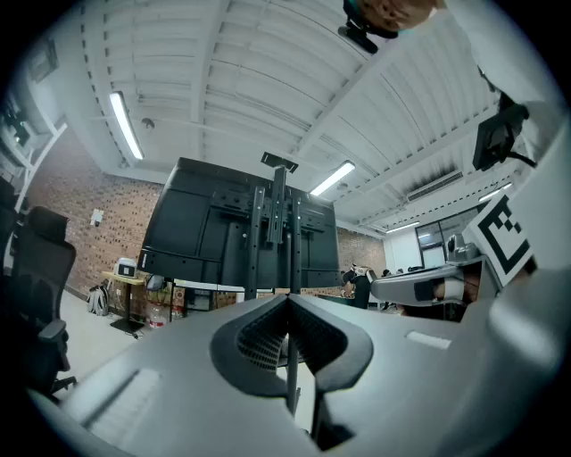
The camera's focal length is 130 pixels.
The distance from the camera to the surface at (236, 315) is 7 centimeters.
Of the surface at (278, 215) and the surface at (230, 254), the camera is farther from the surface at (278, 215).
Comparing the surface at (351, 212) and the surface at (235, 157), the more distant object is the surface at (351, 212).
